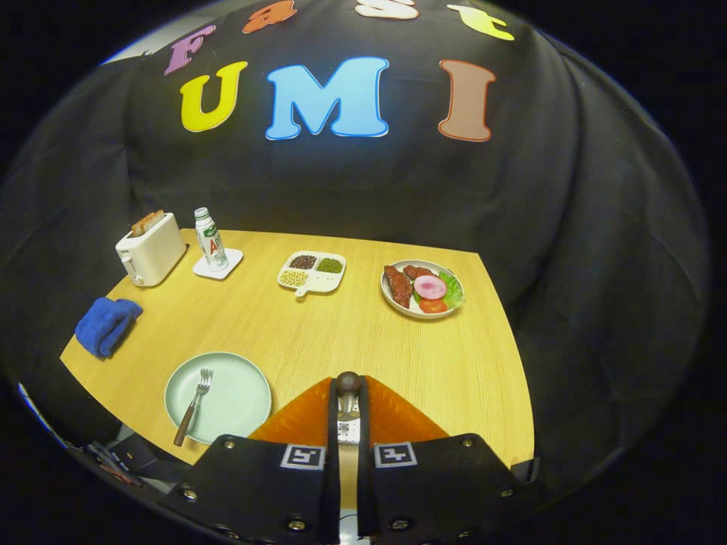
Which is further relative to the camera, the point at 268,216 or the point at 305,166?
the point at 268,216

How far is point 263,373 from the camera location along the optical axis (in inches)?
14.63

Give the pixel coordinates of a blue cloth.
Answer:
(107,324)

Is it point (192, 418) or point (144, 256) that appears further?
point (144, 256)

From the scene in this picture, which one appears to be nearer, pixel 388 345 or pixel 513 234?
pixel 388 345

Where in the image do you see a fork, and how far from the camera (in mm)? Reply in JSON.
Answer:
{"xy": [194, 405], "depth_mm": 273}

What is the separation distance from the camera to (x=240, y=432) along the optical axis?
0.264 m

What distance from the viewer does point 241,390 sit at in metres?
0.331

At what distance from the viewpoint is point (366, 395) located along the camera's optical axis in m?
0.114

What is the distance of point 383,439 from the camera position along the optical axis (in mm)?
73

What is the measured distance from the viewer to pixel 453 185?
606 mm

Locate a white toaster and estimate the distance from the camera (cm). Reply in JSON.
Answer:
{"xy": [150, 250], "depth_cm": 48.6}

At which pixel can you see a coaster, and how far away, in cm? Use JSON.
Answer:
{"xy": [233, 260], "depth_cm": 63.6}

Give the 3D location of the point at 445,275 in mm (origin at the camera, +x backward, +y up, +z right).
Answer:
(-602, -6, 207)

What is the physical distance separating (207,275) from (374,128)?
62.5 cm

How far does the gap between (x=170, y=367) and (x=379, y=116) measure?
80.9 centimetres

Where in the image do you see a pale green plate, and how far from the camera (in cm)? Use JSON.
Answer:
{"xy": [232, 393], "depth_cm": 32.2}

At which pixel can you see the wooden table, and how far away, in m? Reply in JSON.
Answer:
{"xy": [322, 341], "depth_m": 0.447}

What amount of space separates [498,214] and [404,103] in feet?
1.424

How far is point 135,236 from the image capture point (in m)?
0.469

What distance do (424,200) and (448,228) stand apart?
120 millimetres

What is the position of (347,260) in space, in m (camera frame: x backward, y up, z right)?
(-0.673, 0.039, -0.042)

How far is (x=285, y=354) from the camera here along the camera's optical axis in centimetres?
41.2
